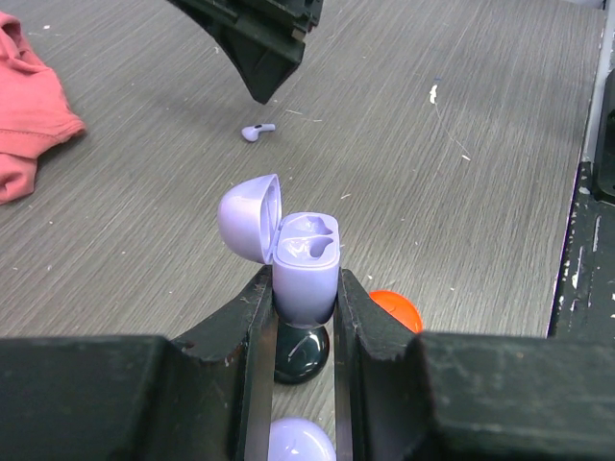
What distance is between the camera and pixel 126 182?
32.2 cm

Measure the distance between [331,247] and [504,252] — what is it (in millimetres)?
230

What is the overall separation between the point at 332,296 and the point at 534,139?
344 mm

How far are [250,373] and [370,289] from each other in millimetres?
206

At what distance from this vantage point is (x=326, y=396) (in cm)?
23.6

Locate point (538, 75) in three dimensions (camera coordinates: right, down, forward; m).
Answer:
(0.259, -0.176, 0.418)

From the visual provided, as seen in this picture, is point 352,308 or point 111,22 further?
point 111,22

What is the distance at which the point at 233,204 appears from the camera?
11.2cm

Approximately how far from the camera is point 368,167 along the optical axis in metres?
0.338

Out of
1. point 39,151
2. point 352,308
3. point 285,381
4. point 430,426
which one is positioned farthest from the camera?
point 39,151

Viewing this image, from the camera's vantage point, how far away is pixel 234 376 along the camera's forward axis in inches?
2.45

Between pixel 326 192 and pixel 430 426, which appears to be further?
pixel 326 192

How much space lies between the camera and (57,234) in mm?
293

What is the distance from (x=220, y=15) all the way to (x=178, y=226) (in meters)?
0.155

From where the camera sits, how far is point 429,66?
0.420 meters

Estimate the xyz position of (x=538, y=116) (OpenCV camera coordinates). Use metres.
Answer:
(0.236, -0.118, 0.381)

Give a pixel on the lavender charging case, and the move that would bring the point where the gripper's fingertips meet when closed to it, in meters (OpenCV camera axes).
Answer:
(307, 259), offset (0.002, -0.009, -0.036)

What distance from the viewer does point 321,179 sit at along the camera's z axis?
330 mm
